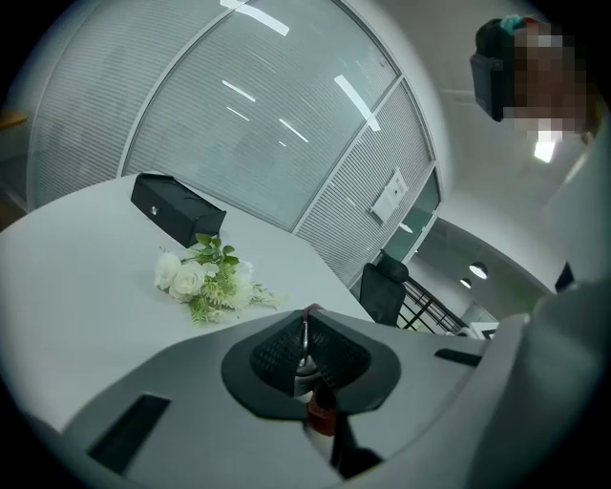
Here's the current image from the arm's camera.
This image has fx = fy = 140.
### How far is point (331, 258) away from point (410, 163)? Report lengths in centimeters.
127.3 cm.

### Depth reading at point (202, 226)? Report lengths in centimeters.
30.4 cm.

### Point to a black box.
(177, 209)

